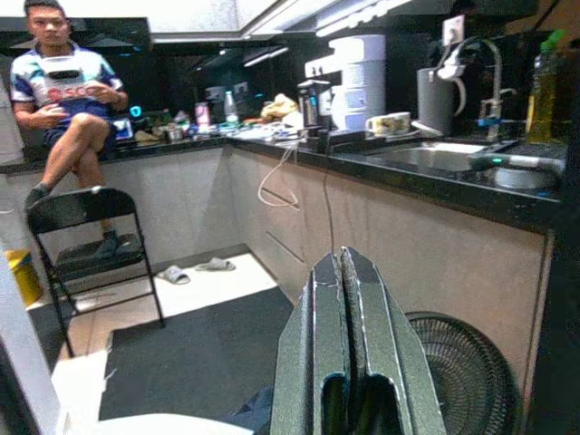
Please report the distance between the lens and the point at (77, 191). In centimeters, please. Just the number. 135.6
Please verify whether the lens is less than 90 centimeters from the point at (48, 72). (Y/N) N
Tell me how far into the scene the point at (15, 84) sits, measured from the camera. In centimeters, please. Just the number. 158.2
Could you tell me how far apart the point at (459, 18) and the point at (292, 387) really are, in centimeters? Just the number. 143.4
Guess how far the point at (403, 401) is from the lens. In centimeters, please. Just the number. 6.3
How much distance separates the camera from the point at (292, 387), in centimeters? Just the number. 6.6
